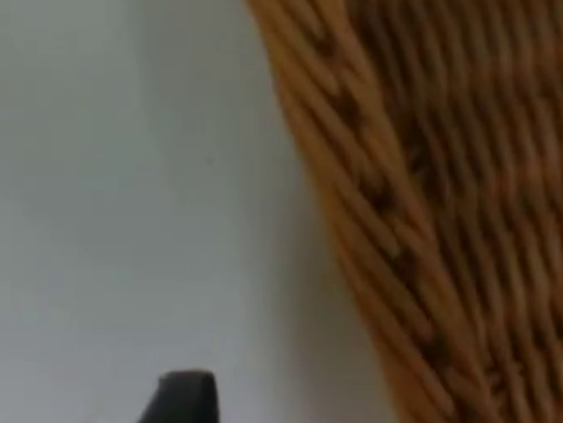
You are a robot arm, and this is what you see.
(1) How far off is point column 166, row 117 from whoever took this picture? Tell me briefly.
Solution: The camera sees point column 166, row 117 at a depth of 22.1 cm.
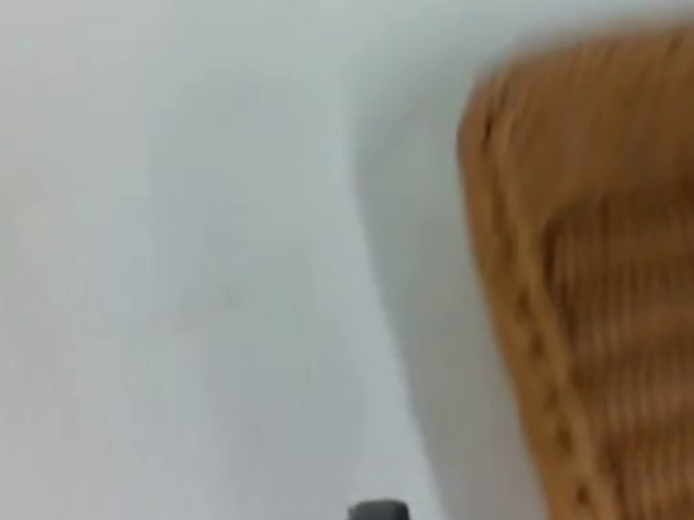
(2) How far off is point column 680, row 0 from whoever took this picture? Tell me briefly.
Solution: The camera sees point column 680, row 0 at a depth of 40.5 cm.
